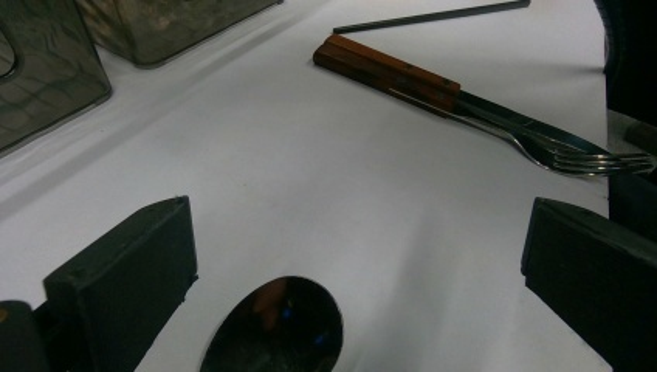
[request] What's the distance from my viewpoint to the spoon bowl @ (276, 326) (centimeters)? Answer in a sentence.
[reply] The estimated depth of the spoon bowl @ (276, 326) from the camera is 10.5 centimeters.
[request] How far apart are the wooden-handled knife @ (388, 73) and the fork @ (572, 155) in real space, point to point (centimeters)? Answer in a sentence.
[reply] The distance separating the wooden-handled knife @ (388, 73) and the fork @ (572, 155) is roughly 12.0 centimeters.
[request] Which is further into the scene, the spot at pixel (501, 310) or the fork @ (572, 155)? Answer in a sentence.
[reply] Of the spot at pixel (501, 310) and the fork @ (572, 155), the more distant from the viewpoint is the fork @ (572, 155).
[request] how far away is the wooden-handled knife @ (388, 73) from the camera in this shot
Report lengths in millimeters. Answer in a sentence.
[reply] The wooden-handled knife @ (388, 73) lies at roughly 218 millimeters from the camera.
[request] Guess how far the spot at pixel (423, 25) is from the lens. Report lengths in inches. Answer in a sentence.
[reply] Seen from the camera, the spot at pixel (423, 25) lies at a depth of 11.6 inches.
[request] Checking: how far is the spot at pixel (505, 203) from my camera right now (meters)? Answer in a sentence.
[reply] The spot at pixel (505, 203) has a depth from the camera of 0.173 meters.
